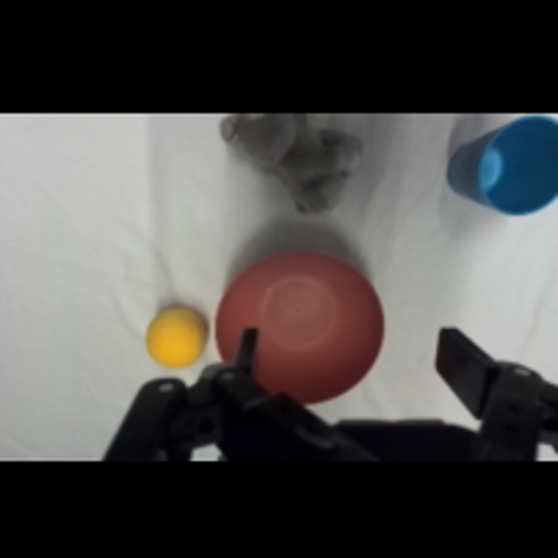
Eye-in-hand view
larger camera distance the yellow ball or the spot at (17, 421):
the spot at (17, 421)
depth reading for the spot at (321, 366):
39.6 centimetres
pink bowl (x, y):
(299, 324)
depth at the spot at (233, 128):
30.9 centimetres
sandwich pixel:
no sandwich in view
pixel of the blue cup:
(515, 164)
